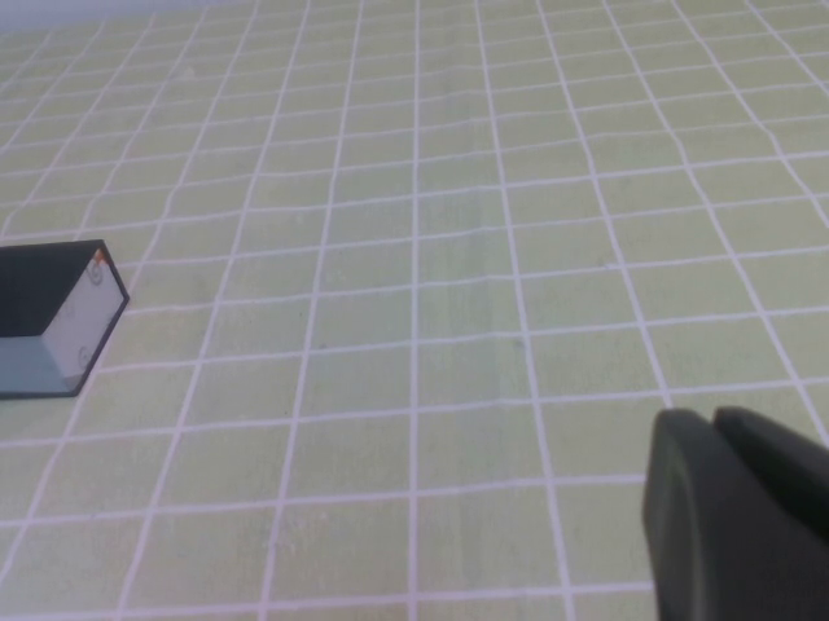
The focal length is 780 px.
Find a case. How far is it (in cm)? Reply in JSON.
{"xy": [60, 317], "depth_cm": 34.7}
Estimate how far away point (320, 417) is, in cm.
33.3
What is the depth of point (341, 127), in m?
0.539
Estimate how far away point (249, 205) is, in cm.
47.6
